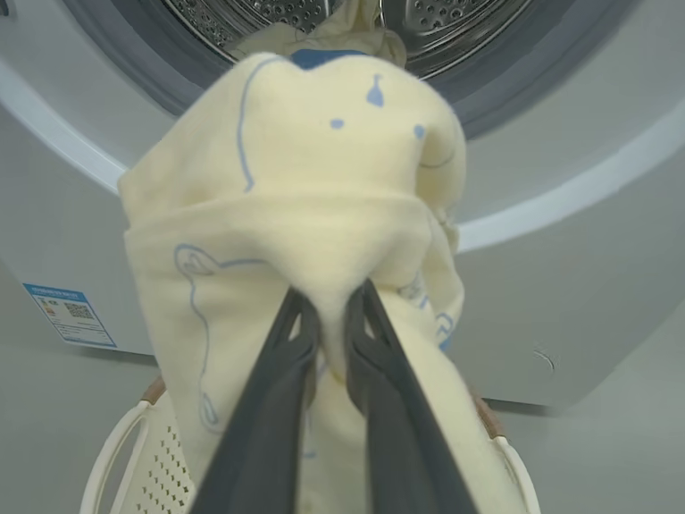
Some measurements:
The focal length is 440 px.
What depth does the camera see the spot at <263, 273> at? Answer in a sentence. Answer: Looking through the camera, the spot at <263, 273> is about 96mm away.
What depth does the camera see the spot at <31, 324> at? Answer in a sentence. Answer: Looking through the camera, the spot at <31, 324> is about 522mm away.
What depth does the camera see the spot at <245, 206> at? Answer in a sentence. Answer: Looking through the camera, the spot at <245, 206> is about 90mm away.
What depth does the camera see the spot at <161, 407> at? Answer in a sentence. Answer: Looking through the camera, the spot at <161, 407> is about 356mm away.
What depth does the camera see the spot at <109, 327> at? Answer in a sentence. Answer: Looking through the camera, the spot at <109, 327> is about 458mm away.
